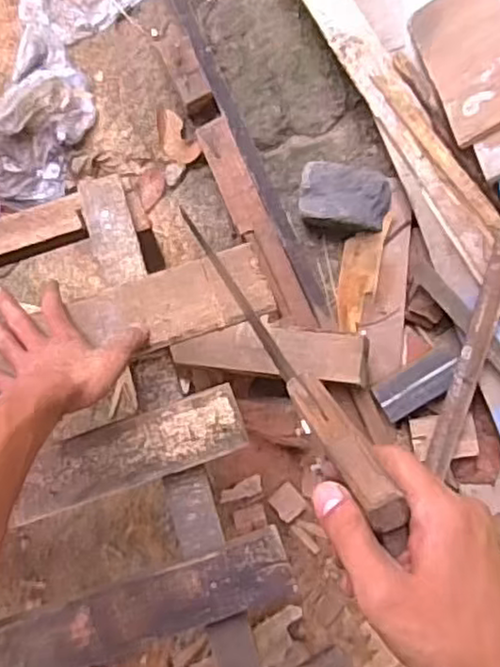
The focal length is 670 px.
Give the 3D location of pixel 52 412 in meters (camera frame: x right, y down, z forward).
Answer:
(-0.141, 0.057, 0.469)

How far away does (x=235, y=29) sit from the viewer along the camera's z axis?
94.3 centimetres

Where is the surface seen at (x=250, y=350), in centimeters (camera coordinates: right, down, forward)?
(0.0, 2.5, 85.3)

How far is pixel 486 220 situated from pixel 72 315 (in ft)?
1.786

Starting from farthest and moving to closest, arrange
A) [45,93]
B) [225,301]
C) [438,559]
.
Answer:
[45,93]
[225,301]
[438,559]

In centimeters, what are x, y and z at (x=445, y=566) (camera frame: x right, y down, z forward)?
(8.7, 10.5, 29.5)

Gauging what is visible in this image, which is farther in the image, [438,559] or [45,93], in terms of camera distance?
[45,93]

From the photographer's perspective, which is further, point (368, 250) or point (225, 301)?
point (368, 250)

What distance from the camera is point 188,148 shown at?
0.935 metres

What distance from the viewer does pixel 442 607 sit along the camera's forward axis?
0.291 meters

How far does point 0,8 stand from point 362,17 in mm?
490

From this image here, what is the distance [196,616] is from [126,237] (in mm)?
362

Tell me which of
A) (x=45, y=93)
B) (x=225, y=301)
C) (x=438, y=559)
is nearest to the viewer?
(x=438, y=559)

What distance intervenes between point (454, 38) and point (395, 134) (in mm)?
124

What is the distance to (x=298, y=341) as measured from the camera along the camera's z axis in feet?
2.785

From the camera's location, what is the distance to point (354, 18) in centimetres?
87.0

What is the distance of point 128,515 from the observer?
908 millimetres

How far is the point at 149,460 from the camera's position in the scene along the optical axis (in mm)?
606

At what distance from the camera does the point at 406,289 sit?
91.5 cm

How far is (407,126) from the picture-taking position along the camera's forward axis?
34.09 inches

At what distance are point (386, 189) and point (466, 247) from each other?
0.414 feet

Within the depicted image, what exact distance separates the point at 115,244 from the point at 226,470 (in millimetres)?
400

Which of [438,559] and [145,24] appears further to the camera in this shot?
[145,24]
